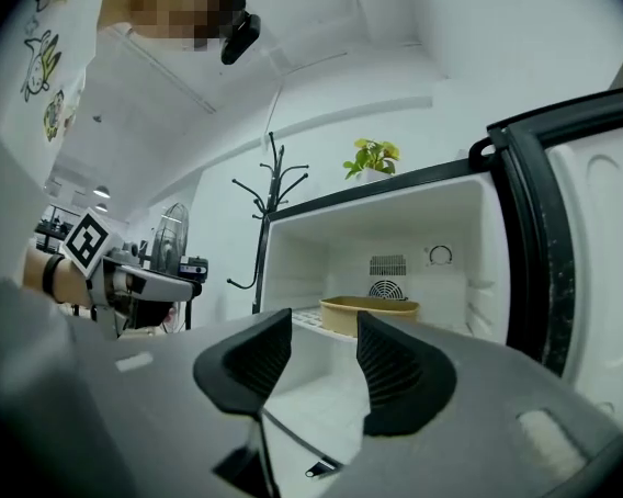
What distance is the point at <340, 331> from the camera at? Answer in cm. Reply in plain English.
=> Relative to the camera, the point at <340, 331> sits at a depth of 25.5 cm.
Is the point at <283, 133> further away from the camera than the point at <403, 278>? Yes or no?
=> yes
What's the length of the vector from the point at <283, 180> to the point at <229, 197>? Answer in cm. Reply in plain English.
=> A string stretched from the point at <283, 180> to the point at <229, 197> would measure 54.5 cm.
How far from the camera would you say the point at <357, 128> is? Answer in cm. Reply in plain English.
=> In this image, the depth of the point at <357, 128> is roughly 84.2 cm.
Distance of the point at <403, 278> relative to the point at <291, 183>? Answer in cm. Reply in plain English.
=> The direct distance between the point at <291, 183> and the point at <403, 278> works out to 84.8 cm.
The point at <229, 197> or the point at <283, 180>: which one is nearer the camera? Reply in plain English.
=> Looking at the point at <229, 197> and the point at <283, 180>, what sits nearer the lens is the point at <283, 180>.
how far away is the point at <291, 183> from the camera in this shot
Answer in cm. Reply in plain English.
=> The picture puts the point at <291, 183> at a depth of 96.5 cm.
